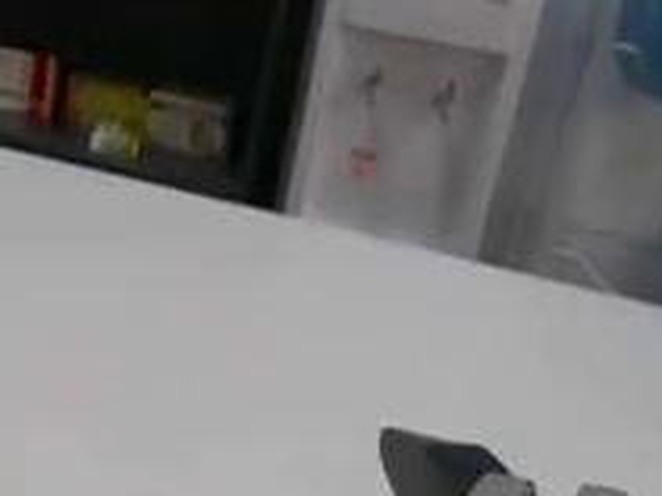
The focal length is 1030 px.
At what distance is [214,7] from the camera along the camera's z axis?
186.1 centimetres

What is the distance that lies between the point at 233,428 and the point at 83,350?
0.257ft

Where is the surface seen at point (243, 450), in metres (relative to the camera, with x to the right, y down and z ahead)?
(-0.034, 0.076, 0.391)

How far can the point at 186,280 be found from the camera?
20.57 inches

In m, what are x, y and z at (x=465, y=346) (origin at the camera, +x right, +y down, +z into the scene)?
(0.062, 0.048, 0.525)

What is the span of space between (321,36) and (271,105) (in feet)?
0.692

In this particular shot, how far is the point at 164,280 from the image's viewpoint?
0.517 m

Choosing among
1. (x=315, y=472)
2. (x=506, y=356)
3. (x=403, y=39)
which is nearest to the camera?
(x=315, y=472)

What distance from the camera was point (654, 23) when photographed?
4.920ft

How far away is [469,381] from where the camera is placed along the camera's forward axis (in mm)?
489

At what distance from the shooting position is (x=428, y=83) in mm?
1538

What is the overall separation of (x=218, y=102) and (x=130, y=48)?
208 mm

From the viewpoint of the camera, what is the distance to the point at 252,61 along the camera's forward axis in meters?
1.884

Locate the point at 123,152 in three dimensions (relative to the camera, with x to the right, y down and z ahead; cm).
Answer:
(-35.5, -16.3, 172.0)

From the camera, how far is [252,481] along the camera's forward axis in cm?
37.5

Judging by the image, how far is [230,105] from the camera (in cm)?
186.2

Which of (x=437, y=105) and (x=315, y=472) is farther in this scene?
(x=437, y=105)

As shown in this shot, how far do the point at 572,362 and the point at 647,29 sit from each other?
1.088 meters

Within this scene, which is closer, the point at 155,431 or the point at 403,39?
the point at 155,431

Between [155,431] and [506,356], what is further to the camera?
[506,356]

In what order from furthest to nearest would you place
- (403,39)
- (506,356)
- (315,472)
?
(403,39) → (506,356) → (315,472)

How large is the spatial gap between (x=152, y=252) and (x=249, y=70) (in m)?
1.387

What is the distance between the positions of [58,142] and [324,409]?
1416 millimetres
